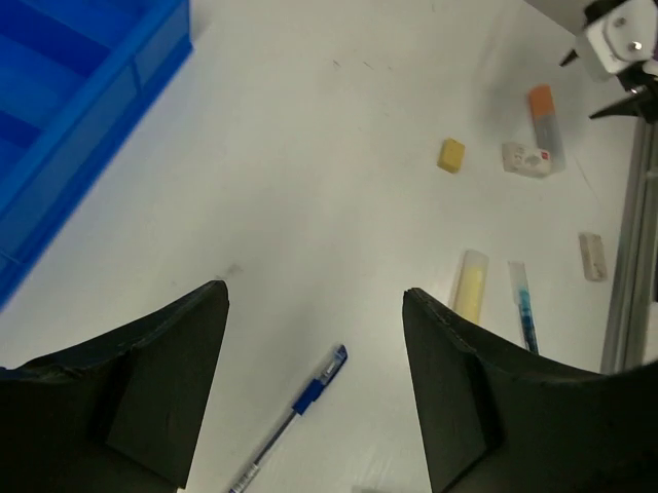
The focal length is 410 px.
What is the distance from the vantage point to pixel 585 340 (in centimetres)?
42.8

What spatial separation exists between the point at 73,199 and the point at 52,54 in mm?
131

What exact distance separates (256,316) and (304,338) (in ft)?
0.146

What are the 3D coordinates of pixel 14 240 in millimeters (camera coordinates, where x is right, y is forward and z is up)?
(-209, 266, 6)

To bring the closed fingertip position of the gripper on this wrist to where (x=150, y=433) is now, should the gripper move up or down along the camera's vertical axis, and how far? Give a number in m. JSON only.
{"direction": "down", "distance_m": 0.024}

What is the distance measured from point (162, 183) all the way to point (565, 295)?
425 millimetres

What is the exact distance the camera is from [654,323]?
0.458 m

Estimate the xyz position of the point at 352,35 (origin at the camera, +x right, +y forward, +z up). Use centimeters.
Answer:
(2.6, 45.6, 24.4)

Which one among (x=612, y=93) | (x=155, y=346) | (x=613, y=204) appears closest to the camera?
(x=155, y=346)

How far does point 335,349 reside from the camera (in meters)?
0.346

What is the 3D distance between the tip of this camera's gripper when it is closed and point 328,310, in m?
0.208

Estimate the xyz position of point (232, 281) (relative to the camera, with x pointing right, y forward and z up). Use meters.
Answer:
(-0.080, 0.338, -0.027)

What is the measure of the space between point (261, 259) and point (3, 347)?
0.632 feet

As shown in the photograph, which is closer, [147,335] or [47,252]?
[147,335]

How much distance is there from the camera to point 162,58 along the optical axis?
0.343 metres

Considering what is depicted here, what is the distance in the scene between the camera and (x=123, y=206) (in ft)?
1.081

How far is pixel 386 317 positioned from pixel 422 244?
0.085 metres

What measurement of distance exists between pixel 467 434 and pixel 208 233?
0.298 m

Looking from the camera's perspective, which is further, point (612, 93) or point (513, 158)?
point (612, 93)

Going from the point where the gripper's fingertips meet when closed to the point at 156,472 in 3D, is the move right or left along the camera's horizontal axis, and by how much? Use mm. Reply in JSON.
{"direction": "left", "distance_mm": 34}

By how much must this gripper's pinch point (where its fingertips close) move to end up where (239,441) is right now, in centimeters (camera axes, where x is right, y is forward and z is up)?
(-6.2, 15.4, -12.8)

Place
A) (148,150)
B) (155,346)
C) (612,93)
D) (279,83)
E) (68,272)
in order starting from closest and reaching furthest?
1. (155,346)
2. (68,272)
3. (148,150)
4. (279,83)
5. (612,93)

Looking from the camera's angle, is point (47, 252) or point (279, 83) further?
point (279, 83)

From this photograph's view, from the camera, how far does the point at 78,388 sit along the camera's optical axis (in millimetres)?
63

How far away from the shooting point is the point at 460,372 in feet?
0.280

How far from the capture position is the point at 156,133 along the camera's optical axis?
1.168 feet

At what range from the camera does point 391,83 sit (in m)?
0.451
